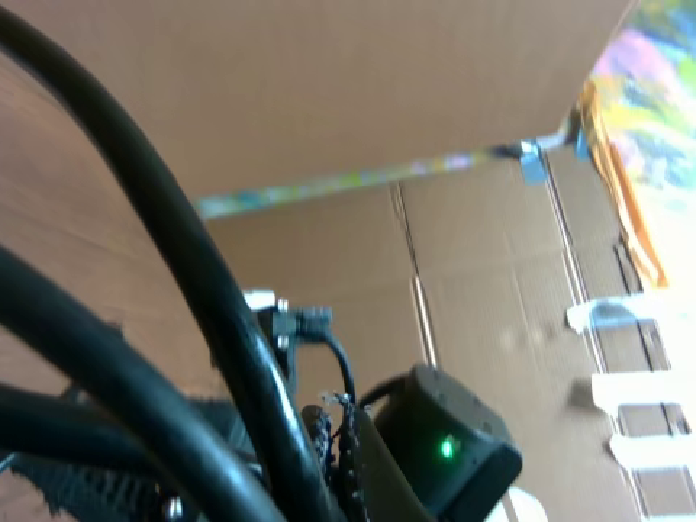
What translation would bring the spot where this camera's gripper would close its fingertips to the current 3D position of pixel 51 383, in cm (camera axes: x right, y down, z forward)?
(-31.9, 9.9, 40.6)

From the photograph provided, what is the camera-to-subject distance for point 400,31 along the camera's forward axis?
0.566 m

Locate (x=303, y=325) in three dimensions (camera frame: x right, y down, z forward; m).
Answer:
(-0.024, 0.034, 0.250)

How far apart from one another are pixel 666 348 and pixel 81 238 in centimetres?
97.0

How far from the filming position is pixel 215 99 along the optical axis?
64.4cm

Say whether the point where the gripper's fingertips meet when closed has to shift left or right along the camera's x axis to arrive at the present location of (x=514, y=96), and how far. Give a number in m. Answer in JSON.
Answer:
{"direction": "right", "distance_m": 0.263}

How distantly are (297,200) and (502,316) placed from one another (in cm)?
48.0

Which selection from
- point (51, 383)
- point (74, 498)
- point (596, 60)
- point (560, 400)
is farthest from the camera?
point (560, 400)

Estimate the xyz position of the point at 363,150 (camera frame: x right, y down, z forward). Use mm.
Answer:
(27, -199, 849)

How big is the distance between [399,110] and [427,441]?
0.602 m

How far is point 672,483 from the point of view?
813 mm

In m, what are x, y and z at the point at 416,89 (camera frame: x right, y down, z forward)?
(0.100, -0.250, 0.687)

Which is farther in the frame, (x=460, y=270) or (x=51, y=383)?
(x=460, y=270)

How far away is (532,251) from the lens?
92.1cm

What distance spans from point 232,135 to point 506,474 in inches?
25.18

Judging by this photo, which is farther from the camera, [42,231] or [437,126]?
[437,126]

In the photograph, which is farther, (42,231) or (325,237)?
(325,237)

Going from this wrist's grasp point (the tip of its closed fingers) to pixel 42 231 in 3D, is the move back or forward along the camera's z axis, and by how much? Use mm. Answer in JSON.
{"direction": "forward", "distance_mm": 436}

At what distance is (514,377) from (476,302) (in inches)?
6.10

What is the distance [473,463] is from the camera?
0.238 metres

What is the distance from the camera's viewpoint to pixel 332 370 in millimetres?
929

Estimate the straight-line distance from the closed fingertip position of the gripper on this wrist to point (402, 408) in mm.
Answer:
156

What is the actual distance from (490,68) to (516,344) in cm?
49.9

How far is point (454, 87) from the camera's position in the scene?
696mm

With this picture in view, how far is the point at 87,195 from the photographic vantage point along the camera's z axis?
0.627 meters

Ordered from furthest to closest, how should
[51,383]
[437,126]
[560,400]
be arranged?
[560,400]
[437,126]
[51,383]

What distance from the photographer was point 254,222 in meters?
1.020
